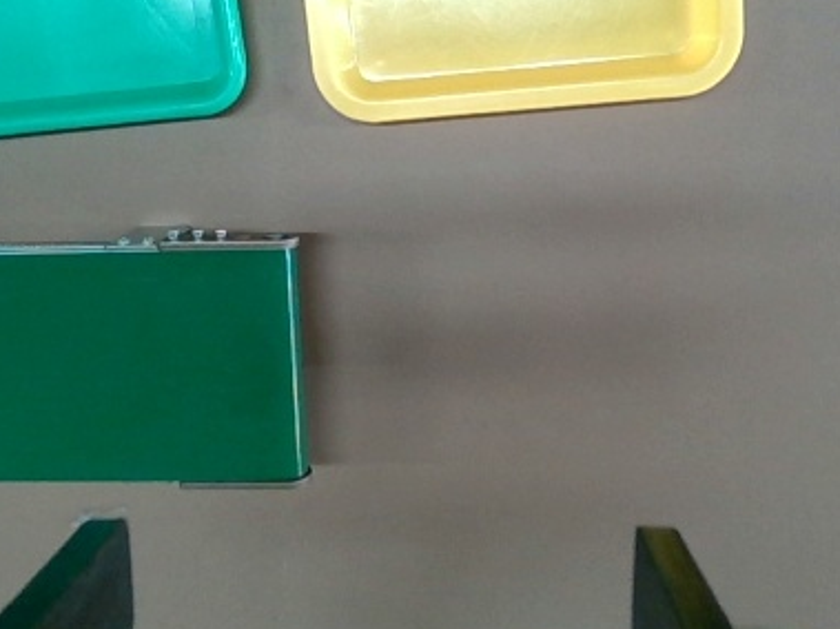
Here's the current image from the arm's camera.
<question>Give the vertical distance between the gripper's pointing direction and the yellow tray @ (506,91) in the hand-mounted camera view. Measure in cm.</question>
<answer>Target offset 10.6 centimeters up.</answer>
<question>How far forward until the jaws are level with the yellow tray @ (506,91) in cm?</question>
<answer>Approx. 38.6 centimeters.</answer>
<question>Give me the side offset to the yellow tray @ (506,91), measured from the fingertips. Measure in cm.</question>
<answer>Estimate: 5.2 centimeters to the right.</answer>
